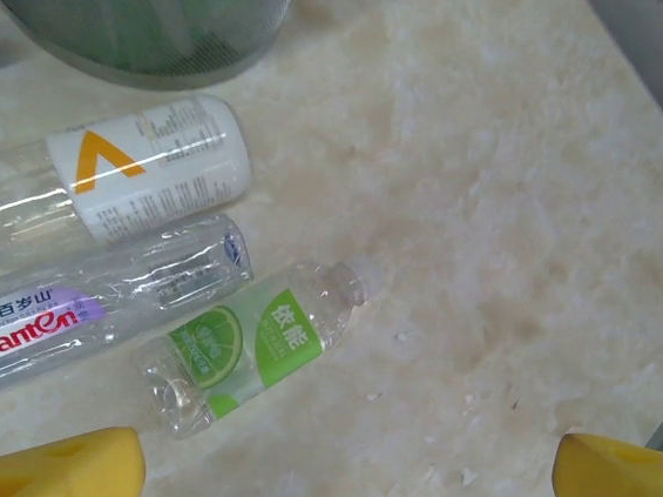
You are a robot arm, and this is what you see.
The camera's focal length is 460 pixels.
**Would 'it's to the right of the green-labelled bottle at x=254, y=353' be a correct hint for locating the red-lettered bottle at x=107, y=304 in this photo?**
no

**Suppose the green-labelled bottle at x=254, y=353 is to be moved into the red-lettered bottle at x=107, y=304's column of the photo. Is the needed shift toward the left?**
yes

